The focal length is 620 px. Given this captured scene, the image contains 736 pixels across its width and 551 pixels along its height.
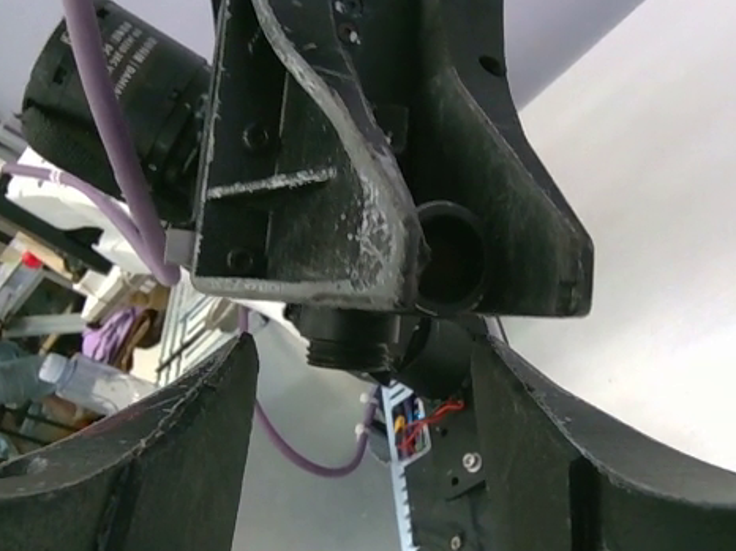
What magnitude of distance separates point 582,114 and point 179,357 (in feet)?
2.27

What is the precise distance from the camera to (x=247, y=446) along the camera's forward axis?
0.434ft

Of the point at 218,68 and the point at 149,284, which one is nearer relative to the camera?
the point at 218,68

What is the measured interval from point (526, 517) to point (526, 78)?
2.120ft

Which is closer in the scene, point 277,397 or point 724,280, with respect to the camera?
point 724,280

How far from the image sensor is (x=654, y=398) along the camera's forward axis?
14.22 inches

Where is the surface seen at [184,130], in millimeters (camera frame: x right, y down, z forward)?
(-68, -54, 230)

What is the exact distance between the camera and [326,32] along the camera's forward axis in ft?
0.43

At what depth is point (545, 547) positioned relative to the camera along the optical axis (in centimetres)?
8.6

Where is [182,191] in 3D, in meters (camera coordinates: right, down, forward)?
(-0.076, -0.035, 0.256)

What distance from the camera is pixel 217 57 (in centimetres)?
15.6

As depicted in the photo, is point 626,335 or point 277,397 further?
point 277,397

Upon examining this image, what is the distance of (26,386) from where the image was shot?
2668mm

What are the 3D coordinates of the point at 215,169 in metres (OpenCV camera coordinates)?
(-0.036, -0.025, 0.146)

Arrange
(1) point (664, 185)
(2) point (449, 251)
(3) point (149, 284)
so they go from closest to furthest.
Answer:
1. (2) point (449, 251)
2. (1) point (664, 185)
3. (3) point (149, 284)

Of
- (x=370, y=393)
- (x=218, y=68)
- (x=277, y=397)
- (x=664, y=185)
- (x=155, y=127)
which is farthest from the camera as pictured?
(x=277, y=397)

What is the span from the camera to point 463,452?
438 mm

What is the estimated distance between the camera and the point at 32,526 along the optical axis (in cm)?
5.0

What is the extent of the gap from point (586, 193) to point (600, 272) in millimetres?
79

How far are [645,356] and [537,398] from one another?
0.31m

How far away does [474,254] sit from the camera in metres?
0.11

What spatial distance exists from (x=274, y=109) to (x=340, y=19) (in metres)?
0.03

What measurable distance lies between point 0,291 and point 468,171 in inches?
131.49
